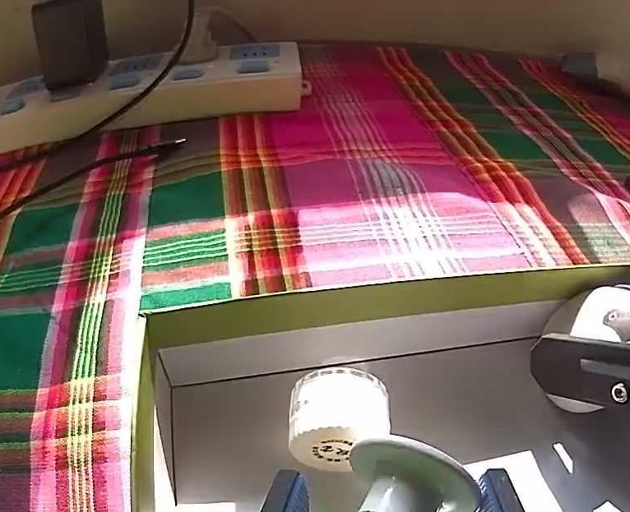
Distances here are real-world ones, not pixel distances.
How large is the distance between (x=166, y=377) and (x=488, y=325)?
10.7 centimetres

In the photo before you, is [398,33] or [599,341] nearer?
[599,341]

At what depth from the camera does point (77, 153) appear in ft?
0.932

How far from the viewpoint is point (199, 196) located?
23.9 cm

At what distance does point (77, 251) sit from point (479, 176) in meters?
0.204

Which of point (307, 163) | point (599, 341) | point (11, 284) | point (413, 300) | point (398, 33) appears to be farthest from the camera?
point (398, 33)

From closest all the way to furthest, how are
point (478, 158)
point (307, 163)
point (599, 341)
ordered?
point (599, 341)
point (307, 163)
point (478, 158)

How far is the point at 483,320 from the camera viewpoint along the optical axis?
0.161 metres

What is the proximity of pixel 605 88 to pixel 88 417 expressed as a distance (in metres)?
0.469

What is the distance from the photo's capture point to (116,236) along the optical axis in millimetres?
220

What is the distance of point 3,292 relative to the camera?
193 mm

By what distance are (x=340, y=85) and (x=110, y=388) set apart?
0.271 metres

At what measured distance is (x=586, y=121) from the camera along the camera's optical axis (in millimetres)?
348

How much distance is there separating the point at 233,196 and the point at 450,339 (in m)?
0.126

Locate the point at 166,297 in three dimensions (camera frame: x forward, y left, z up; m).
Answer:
(0.189, 0.057, -0.014)

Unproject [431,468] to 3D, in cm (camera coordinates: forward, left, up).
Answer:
(9.9, -2.4, -4.5)

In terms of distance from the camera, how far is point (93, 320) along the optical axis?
0.181 metres

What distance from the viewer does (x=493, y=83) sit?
385mm

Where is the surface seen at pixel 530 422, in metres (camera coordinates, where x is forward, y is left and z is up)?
(0.146, -0.069, -0.052)

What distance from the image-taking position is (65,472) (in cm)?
13.4

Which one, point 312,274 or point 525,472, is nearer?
point 525,472

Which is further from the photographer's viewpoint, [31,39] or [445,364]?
[31,39]

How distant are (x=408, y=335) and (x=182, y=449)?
7.9 centimetres
